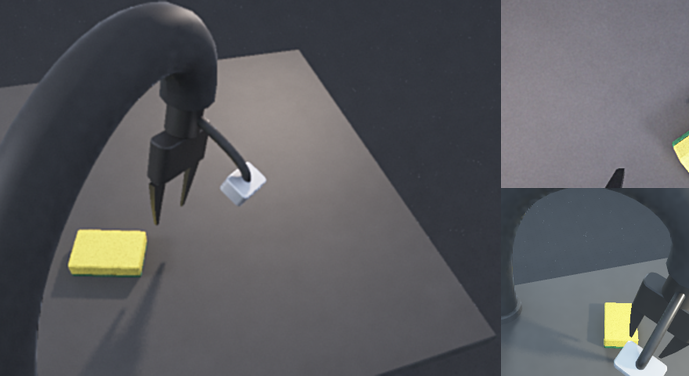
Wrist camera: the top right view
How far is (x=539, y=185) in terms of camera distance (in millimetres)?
225

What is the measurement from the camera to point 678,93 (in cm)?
17.8

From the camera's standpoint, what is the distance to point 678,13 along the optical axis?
150 millimetres

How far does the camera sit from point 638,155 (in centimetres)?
20.9
